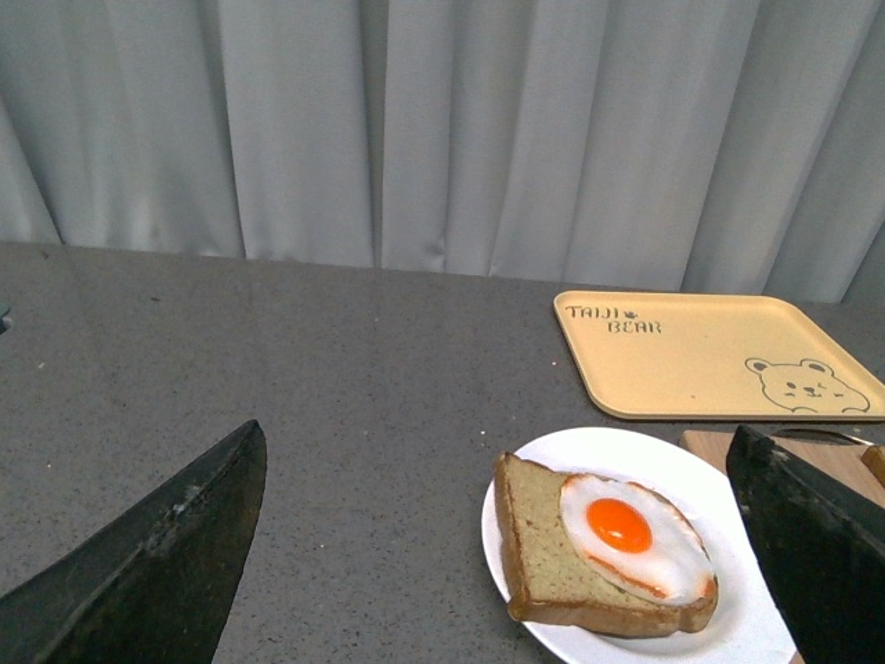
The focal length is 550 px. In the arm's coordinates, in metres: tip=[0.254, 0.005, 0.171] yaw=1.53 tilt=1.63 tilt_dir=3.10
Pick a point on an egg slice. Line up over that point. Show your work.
Egg slice: pixel (610, 554)
Spot straight below the gripper: below the picture
Gap right in the picture ≈ 0.102 m
Gap up in the picture ≈ 0.165 m
Picture right, in the arm's axes = (cos(yaw), sin(yaw)) = (cos(1.53), sin(1.53)) = (0.041, 0.999)
Picture up, in the arm's axes = (-sin(yaw), cos(yaw)) = (-0.999, 0.041)
Move = gap right * picture right + gap up * picture up = 0.102 * (0.041, 0.999) + 0.165 * (-0.999, 0.041) = (-0.161, 0.109) m
Goal = tip + move = (0.254, 0.005) + (-0.161, 0.109) = (0.093, 0.114) m
Distance to move = sqrt((-0.161)^2 + 0.109^2) = 0.194 m
Lined up before moving (within 0.02 m)? 0.194 >= 0.02, so no
